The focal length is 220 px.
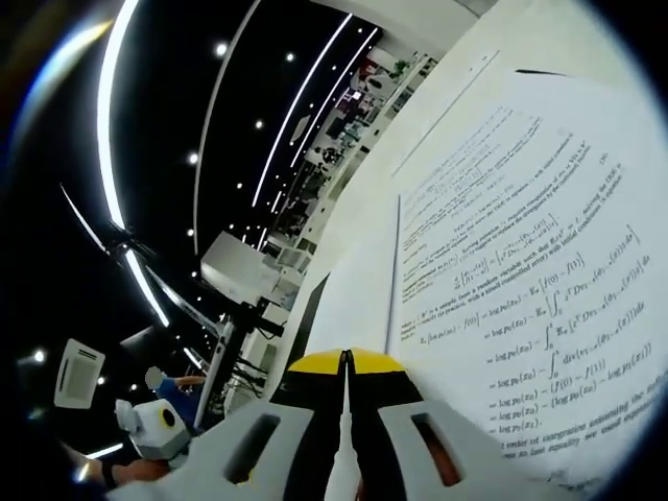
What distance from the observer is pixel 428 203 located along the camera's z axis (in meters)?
0.160

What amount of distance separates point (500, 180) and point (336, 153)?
5.642 meters

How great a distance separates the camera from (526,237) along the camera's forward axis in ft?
0.206

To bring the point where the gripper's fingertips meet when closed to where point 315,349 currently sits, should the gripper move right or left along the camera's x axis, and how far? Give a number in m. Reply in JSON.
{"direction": "left", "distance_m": 0.034}

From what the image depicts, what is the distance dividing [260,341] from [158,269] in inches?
62.37

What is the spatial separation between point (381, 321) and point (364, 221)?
0.234 m

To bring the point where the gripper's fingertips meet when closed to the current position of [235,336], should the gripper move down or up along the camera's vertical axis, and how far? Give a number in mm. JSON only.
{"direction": "down", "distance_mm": 128}

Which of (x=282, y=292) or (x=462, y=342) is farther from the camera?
(x=282, y=292)

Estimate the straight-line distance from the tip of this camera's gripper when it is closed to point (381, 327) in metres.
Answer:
0.028

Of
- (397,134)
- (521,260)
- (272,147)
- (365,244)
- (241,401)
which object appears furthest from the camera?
(272,147)

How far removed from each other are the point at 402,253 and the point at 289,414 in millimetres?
133

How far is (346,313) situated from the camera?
0.205m

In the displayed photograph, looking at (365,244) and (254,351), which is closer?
(365,244)

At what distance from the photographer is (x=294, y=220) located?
5.136m

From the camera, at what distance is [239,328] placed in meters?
0.485

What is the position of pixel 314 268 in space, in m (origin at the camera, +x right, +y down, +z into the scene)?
(-0.073, 0.035, 0.576)

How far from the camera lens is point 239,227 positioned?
518.9cm

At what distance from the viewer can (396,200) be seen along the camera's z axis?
23.7 cm

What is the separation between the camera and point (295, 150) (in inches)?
214.27

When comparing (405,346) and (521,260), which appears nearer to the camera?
(521,260)

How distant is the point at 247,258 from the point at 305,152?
3.213m

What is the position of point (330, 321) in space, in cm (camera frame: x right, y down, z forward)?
(-1.3, 7.3, 23.4)

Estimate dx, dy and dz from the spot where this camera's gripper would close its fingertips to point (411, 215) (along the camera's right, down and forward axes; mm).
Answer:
(55, -96, 54)

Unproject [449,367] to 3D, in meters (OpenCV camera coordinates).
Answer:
(0.041, 0.043, 0.070)

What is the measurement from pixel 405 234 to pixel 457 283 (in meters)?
0.088

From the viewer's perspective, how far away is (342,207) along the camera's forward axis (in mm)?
699

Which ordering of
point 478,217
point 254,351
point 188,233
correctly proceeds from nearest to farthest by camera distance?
point 478,217 → point 254,351 → point 188,233
